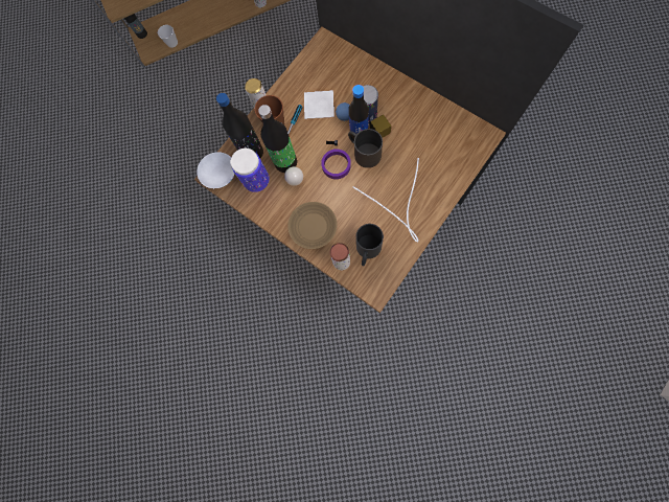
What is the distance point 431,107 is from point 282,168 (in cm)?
52.9

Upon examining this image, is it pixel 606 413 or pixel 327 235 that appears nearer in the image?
pixel 327 235

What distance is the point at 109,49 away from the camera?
2306mm

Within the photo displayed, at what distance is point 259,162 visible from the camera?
47.67 inches

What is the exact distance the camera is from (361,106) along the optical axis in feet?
3.857

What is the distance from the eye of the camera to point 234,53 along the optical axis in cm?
224.5

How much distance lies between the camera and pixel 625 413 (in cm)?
170.9

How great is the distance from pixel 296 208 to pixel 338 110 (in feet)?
1.139

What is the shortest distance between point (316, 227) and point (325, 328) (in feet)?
2.392

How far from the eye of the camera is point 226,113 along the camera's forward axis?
1110 mm

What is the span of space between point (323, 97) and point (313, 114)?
71 millimetres

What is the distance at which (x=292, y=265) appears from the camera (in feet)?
6.397

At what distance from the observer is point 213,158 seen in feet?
4.413

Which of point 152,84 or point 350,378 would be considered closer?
point 350,378

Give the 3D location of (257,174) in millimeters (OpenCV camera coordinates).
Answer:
(-228, -228, 1220)

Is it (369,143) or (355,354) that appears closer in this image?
(369,143)

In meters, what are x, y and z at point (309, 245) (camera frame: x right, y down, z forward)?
(-0.075, -0.018, 1.256)
